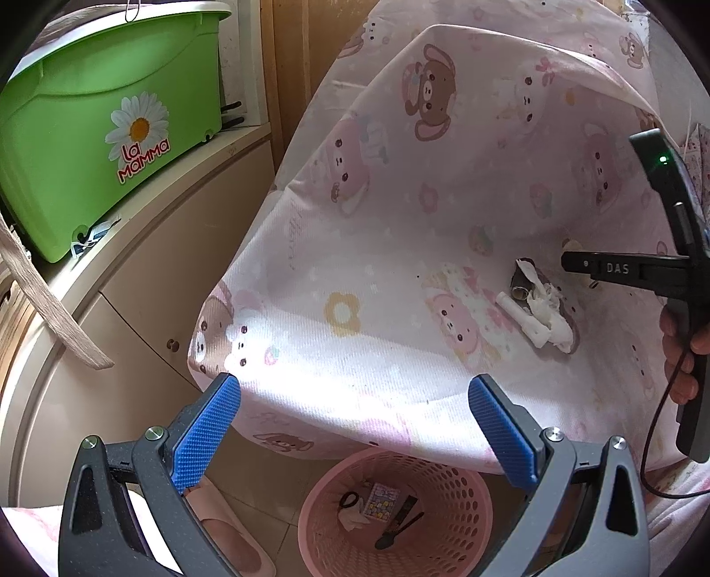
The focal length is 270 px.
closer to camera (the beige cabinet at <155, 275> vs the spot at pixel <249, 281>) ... The spot at pixel <249, 281>.
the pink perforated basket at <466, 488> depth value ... 287 mm.
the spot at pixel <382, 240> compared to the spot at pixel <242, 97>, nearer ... The spot at pixel <382, 240>.
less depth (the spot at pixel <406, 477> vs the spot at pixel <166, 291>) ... The spot at pixel <166, 291>.
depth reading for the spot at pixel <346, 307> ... 186 mm.
